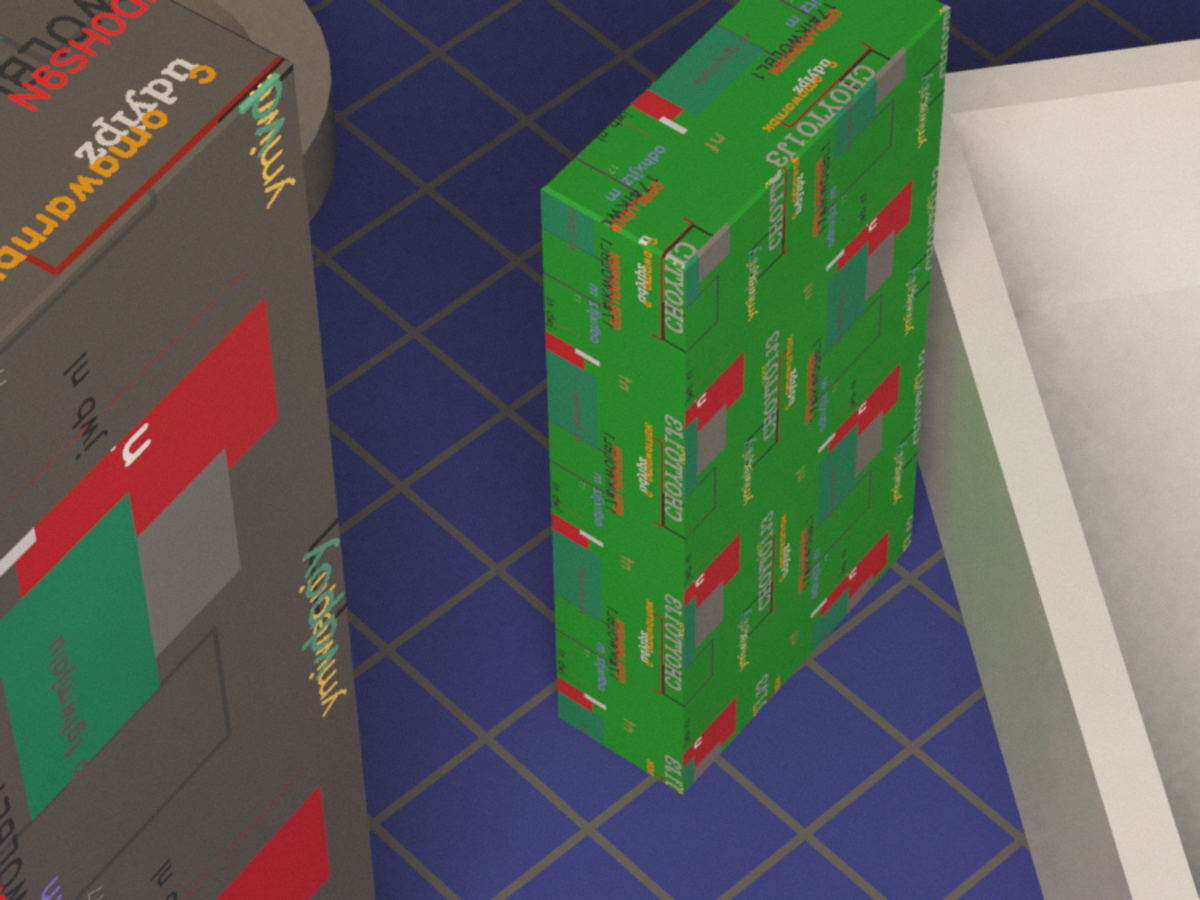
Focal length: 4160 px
What is the direct line distance between the point at (x=682, y=618) and the box at (x=737, y=365)? [cm]
around 6.7 centimetres
What's the z-distance of the box at (x=737, y=365) from the camera? [cm]
around 81.9 centimetres
Find the distance between the point at (x=656, y=459) and the camera. [cm]
around 82.7 centimetres
Distance from the point at (x=656, y=459) to the point at (x=590, y=33)? [cm]
around 25.7 centimetres
How far back from the lens is the point at (x=682, y=618)? [cm]
around 86.1 centimetres
